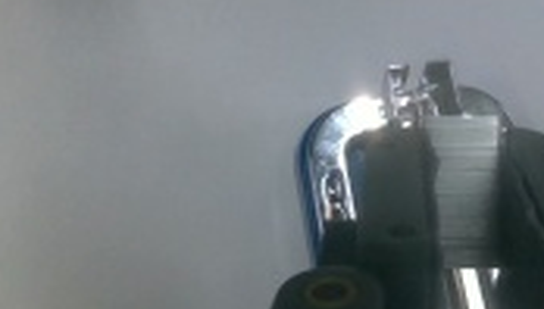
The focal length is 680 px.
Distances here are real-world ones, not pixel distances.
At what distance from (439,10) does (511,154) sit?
114mm

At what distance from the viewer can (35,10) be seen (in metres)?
0.21

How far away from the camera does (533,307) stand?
0.08 meters

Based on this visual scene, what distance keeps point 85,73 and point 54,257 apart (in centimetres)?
5.1

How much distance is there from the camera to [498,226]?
0.09 meters

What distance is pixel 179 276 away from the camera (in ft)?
0.57

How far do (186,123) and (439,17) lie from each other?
78mm

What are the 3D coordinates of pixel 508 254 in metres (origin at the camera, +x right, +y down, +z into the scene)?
(0.032, 0.014, 0.088)

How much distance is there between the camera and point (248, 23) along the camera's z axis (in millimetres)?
199

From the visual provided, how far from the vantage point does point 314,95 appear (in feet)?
0.62

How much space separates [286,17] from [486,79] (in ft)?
0.20

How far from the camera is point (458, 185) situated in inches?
3.66

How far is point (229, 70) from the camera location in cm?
19.4

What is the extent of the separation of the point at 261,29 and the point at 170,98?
0.03 metres

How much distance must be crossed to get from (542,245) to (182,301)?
0.12 metres

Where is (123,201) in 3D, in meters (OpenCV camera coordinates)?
(-0.037, 0.012, 0.184)

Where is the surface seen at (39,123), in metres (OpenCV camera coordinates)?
(-0.060, -0.008, 0.194)

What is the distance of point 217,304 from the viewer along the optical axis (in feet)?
0.56
